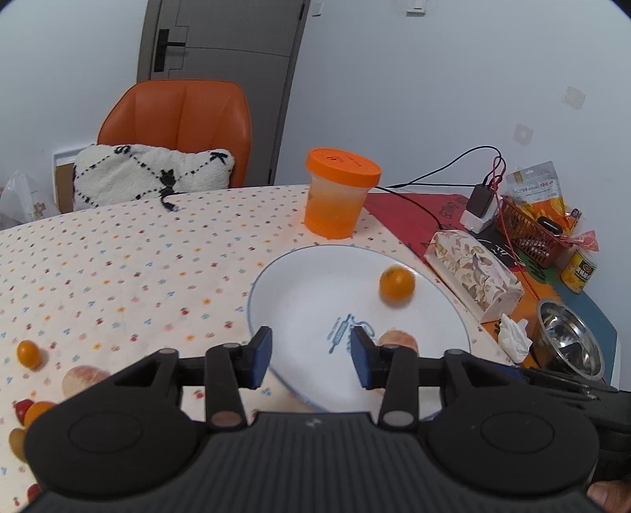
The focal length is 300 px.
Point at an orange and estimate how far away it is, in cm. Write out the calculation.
Position in the image: (397, 283)
Edge pixels: (397, 265), (397, 302)
Size in pixels = 302 − 265 = 37 px
Physical size ≈ 3.9 cm
Depth = focal length × physical size ÷ size in pixels = 300 × 3.9 ÷ 37 = 31.6 cm
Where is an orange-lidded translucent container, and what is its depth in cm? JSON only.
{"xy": [342, 177], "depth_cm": 35.2}
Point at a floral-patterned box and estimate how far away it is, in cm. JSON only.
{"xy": [469, 269], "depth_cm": 34.5}
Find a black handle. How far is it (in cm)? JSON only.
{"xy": [163, 34], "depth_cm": 98.1}
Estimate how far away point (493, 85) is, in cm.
62.5
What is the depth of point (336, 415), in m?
0.06
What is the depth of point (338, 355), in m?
0.25
